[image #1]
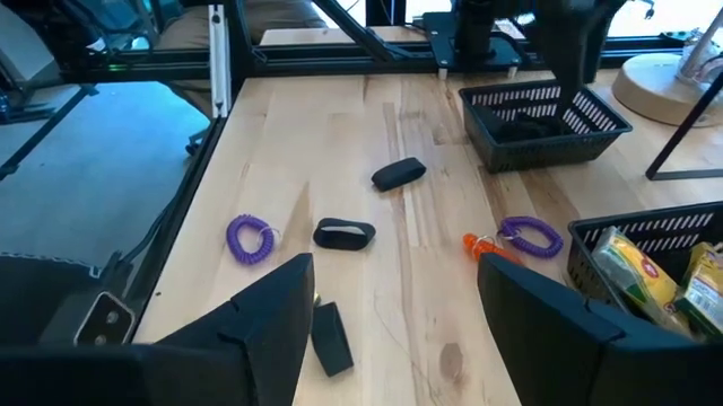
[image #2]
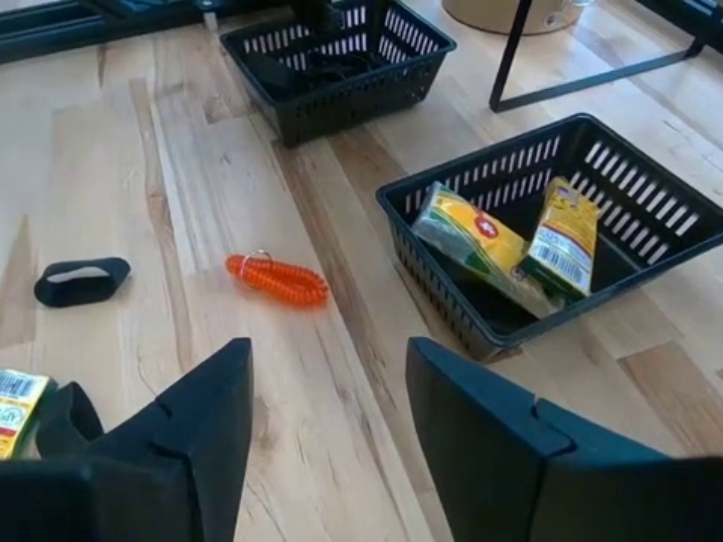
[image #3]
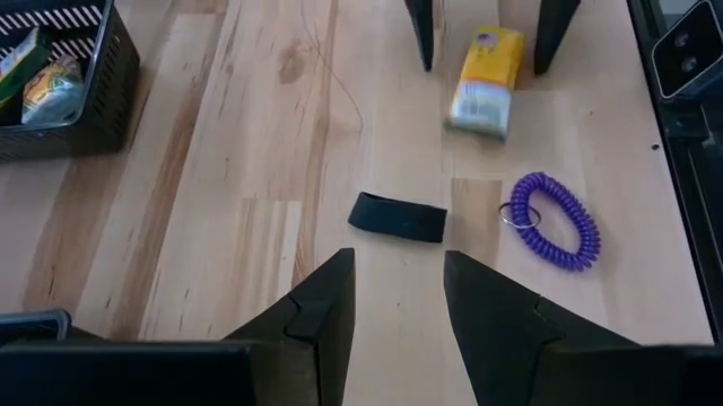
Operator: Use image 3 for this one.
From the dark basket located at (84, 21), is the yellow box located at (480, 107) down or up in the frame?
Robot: down
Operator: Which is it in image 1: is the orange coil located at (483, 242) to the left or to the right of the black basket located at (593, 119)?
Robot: left
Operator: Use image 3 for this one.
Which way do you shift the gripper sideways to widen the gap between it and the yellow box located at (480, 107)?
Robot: left
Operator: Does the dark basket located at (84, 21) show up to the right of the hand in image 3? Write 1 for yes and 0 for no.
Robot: 0
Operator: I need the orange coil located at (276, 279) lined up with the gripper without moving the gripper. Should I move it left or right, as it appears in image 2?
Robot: right
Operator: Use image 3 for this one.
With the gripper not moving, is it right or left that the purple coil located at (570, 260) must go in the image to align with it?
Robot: left
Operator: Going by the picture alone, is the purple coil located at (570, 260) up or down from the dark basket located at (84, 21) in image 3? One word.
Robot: down
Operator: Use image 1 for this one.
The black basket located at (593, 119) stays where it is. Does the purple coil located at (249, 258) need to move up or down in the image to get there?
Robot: up
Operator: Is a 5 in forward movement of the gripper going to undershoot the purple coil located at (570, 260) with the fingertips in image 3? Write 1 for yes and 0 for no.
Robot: 0
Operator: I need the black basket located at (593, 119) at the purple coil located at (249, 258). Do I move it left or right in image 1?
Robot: left
